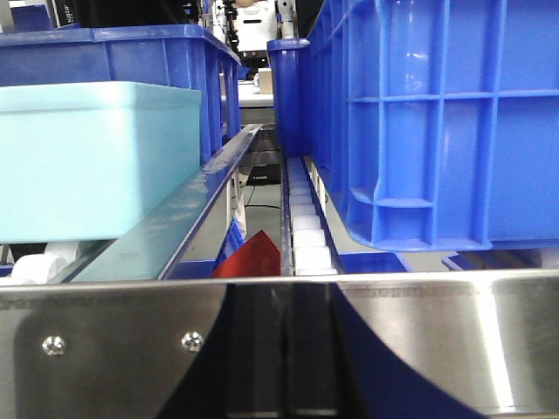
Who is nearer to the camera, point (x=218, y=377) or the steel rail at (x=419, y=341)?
Should be point (x=218, y=377).

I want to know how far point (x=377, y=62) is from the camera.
Approximately 0.219 m.

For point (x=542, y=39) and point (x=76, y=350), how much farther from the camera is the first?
About 0.031 m.

